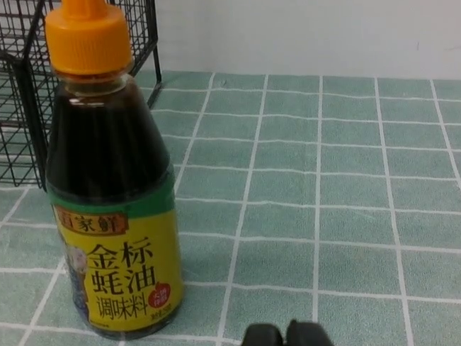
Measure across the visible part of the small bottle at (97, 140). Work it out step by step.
Real size ≈ 4.7 cm
Edges: (48, 152), (156, 127)
Apparent size = √((156 - 48)² + (152 - 127)²) = 111 px
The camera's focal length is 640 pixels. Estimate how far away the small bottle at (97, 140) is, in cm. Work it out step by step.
Distance = focal length × real size / apparent size = 640 × 4.7 / 111 = 27.1 cm
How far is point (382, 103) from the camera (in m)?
0.536
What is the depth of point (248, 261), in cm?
37.5
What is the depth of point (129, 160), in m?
0.272
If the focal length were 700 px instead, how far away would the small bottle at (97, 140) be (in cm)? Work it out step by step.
Distance = focal length × real size / apparent size = 700 × 4.7 / 111 = 29.6 cm
